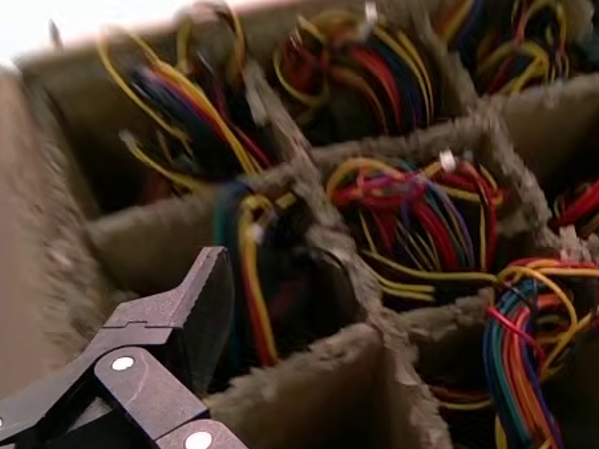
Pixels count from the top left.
- measured depth of the point at (x=247, y=144): 25 cm
- the point at (x=109, y=364) range from camera: 11 cm
- the point at (x=598, y=267) camera range: 22 cm
- viewer distance to the point at (x=392, y=218): 23 cm
